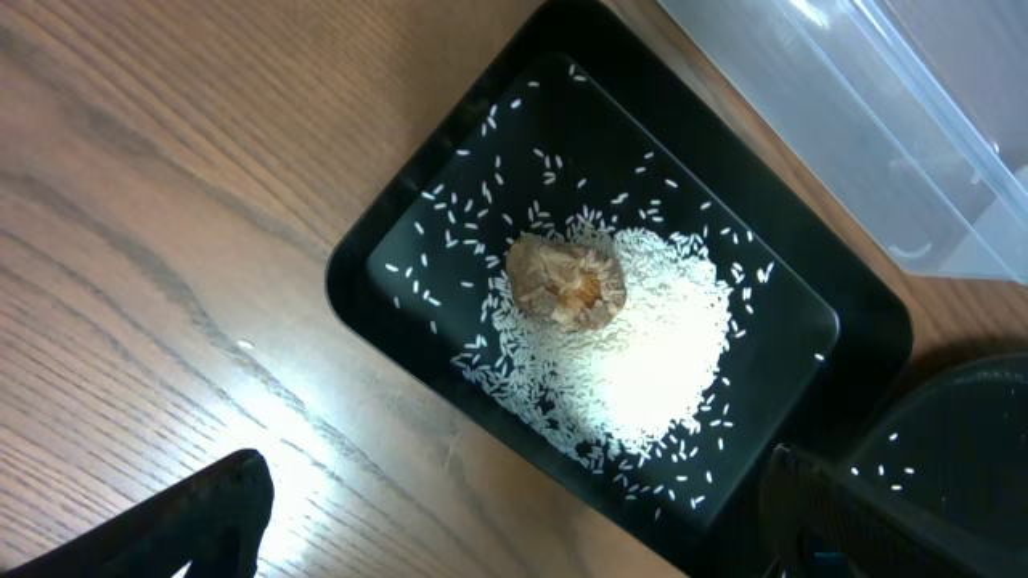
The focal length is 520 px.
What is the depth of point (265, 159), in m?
0.25
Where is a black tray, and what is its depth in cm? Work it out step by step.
Position in the image: (604, 111)
Edges: (434, 135), (844, 443)
Apparent size = sqrt((844 - 434)**2 + (443 - 135)**2) = 513 px
True size ~ 28.7 cm
Depth = focal length * true size / apparent size = 520 * 28.7 / 513 = 29.1 cm
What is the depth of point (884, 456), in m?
0.33
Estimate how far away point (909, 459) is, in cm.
33.2
